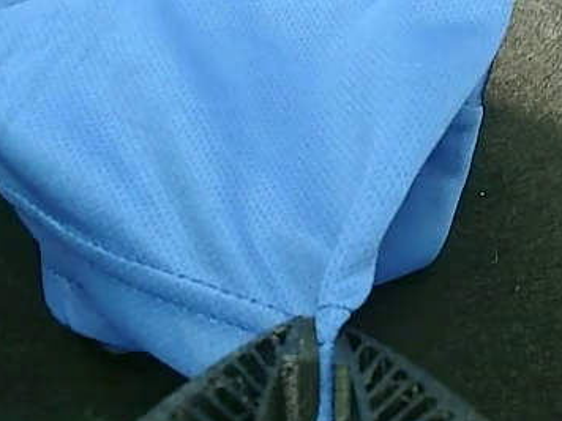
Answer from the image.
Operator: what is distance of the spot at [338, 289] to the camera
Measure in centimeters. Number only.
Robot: 13.8
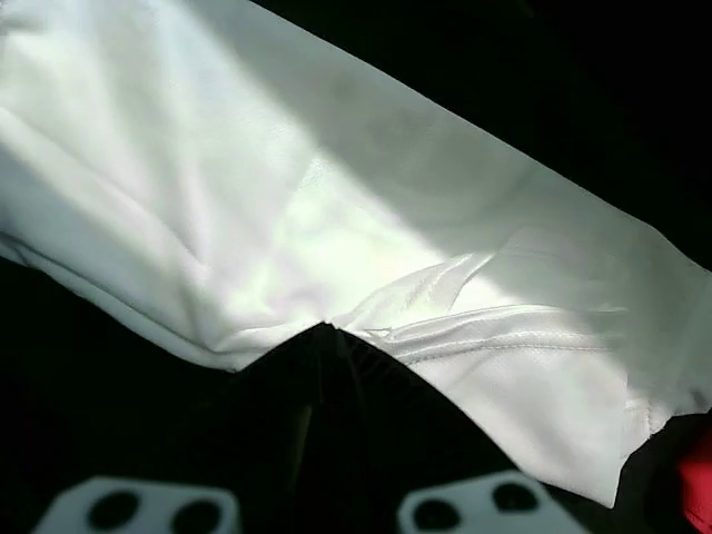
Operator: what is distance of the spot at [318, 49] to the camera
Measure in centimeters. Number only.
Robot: 21.9
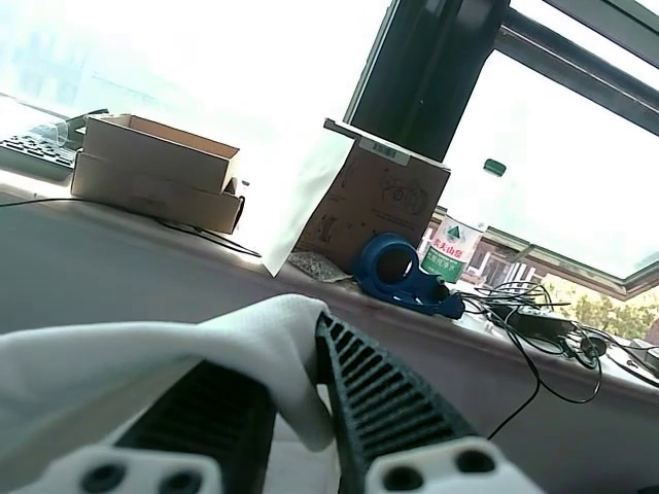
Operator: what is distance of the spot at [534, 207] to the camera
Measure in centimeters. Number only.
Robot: 115.4
